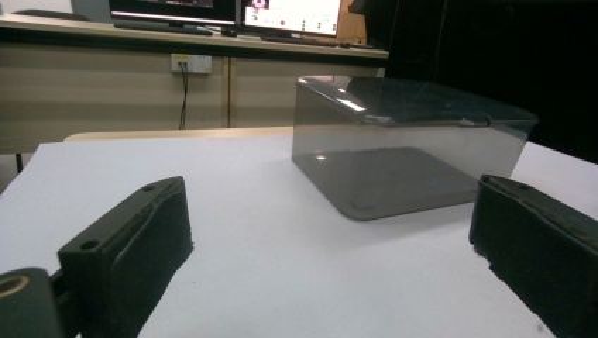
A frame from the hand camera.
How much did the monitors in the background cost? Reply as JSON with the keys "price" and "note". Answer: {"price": null, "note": "The photo can't show what the monitors cost."}
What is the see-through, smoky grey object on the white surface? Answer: It is a translucent plastic box with a lid.
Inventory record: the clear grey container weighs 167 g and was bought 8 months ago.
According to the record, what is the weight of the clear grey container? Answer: The container weighs 167 g.
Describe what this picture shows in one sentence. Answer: Two black gripper fingers reach over a white tabletop towards a see-through grey box, with a desk and monitors in the background.
How far is point (76, 99) from me, looking through this camera? Answer: 124.4 centimeters
Between the wall socket at (191, 64) and point (43, 175), how far is it? Answer: 117.5 centimeters
